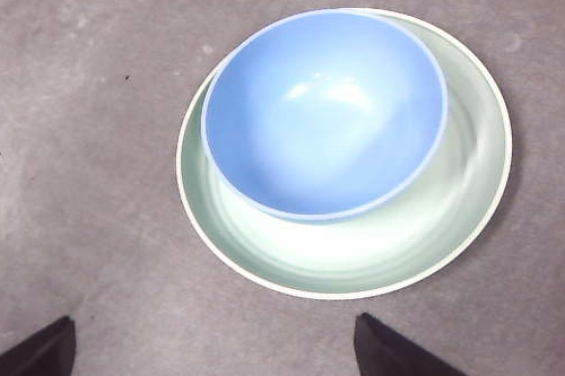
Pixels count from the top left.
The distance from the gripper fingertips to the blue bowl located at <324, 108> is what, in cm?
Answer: about 26.9 cm
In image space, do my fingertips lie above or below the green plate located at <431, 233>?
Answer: below
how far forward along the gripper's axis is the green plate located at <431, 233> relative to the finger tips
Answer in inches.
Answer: about 6.8 in
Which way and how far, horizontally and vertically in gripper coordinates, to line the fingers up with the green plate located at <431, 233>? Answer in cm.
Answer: right 12.7 cm, down 5.0 cm
